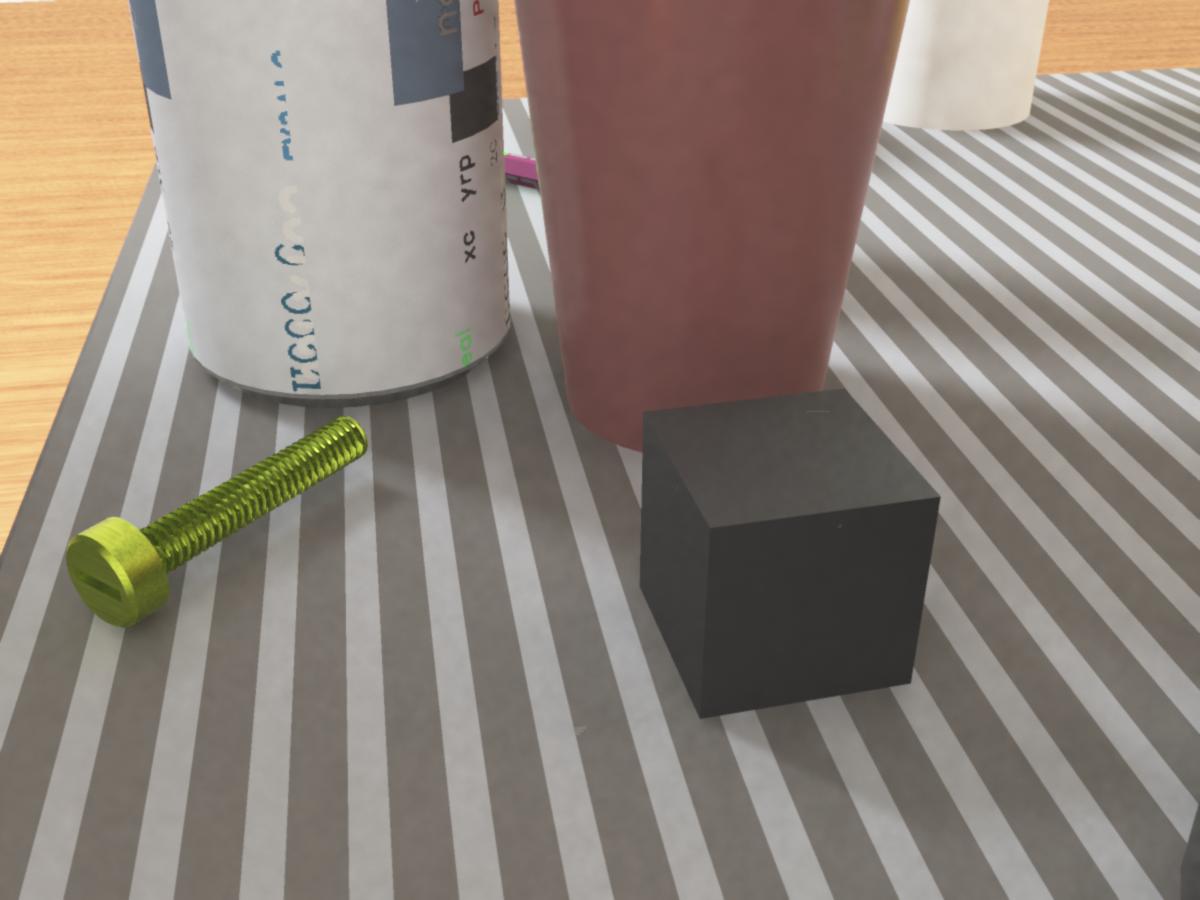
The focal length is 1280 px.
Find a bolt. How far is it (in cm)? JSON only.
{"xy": [144, 557], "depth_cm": 18.1}
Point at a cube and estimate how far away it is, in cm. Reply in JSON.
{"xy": [783, 549], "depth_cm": 15.9}
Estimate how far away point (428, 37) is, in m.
0.21
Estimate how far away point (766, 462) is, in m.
0.17
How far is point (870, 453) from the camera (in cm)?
17.0
